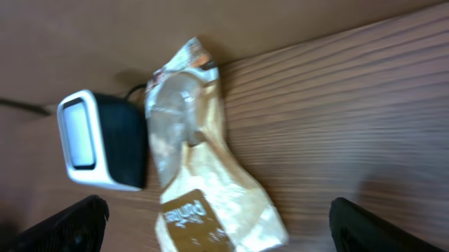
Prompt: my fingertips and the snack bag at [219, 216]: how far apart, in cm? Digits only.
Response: 9.5

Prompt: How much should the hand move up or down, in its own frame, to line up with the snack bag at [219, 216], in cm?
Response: down 7.1

